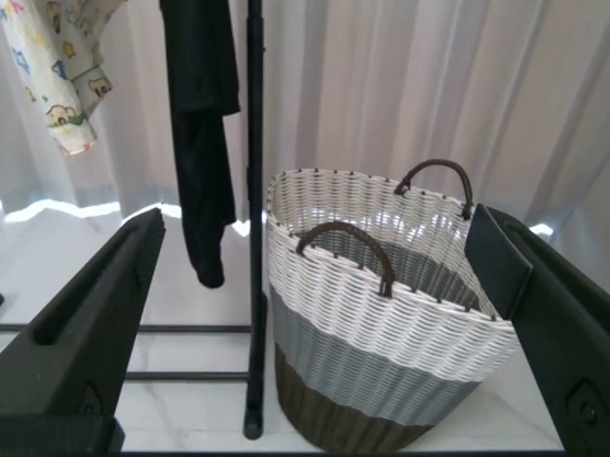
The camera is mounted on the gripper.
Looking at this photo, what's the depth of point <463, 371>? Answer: 23.8 in.
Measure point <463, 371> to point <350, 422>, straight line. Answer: 9.7 in or so.
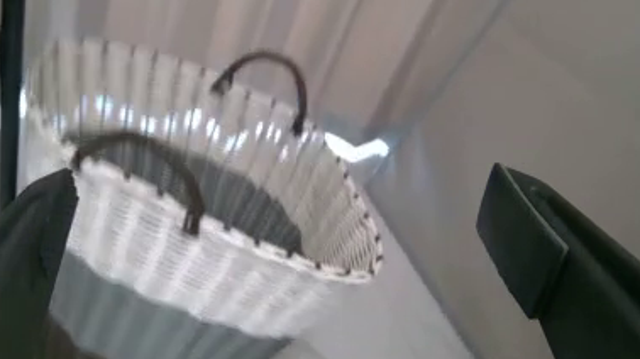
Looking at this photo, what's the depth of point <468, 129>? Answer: 54.7 in.
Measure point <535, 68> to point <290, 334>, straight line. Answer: 34.8 in or so.
